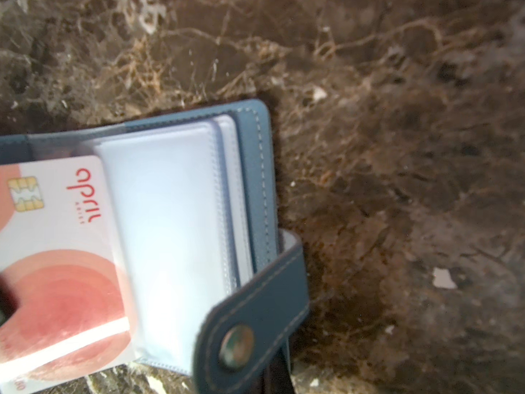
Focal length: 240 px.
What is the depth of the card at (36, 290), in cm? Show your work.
Actual span ≈ 8.5 cm
Edge pixels: (5, 165), (59, 383)
Span in pixels = √((59 − 5)² + (383 − 165)²) = 225 px
Depth = focal length × actual span / span in pixels = 240 × 8.5 / 225 = 9.1 cm
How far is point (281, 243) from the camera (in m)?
0.086
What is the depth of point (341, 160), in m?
0.080
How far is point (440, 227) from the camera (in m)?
0.075
